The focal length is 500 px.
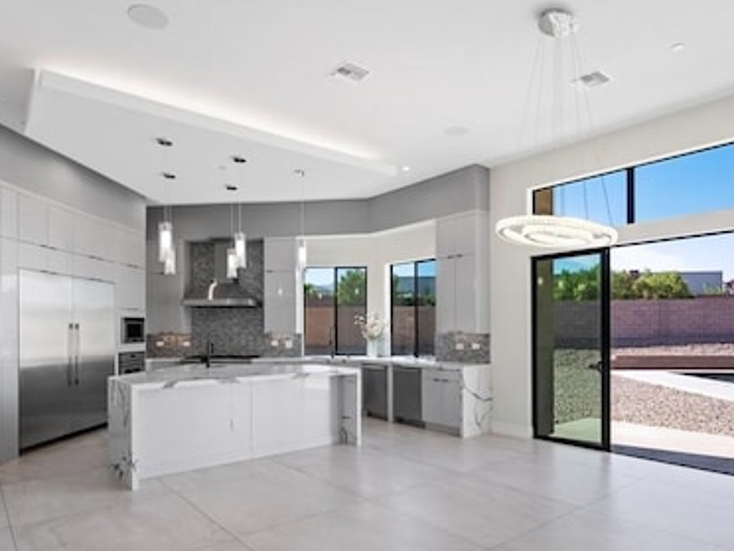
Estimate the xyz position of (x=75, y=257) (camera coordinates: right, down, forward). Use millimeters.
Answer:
(-3451, -184, 5878)

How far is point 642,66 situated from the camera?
13.9 feet

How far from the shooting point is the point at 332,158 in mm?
5711

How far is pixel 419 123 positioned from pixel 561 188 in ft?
6.72

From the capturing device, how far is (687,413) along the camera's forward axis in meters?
8.10

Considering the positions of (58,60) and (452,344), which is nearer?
(58,60)

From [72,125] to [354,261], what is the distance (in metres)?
5.04

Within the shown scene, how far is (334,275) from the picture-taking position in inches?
348

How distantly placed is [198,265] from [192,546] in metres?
5.96

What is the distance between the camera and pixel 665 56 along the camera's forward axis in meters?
4.10

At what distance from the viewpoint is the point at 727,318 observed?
8.38 metres

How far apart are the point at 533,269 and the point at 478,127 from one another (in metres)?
1.89

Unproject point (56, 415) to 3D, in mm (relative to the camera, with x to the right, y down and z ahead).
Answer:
(-3516, 1597, 5446)

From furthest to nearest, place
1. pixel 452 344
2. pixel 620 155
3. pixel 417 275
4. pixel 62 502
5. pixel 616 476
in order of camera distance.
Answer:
1. pixel 417 275
2. pixel 452 344
3. pixel 620 155
4. pixel 616 476
5. pixel 62 502

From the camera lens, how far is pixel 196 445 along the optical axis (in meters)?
4.59

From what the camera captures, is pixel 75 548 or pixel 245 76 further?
pixel 245 76

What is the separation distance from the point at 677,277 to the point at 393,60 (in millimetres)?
6020

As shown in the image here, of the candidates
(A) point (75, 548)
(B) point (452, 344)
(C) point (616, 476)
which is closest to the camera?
(A) point (75, 548)

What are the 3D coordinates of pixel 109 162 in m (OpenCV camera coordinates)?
(-2.80, -1.19, 5.49)

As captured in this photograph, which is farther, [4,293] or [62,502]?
[4,293]

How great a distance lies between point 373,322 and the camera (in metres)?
8.14

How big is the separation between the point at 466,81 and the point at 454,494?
11.3ft

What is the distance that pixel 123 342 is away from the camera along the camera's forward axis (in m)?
6.59
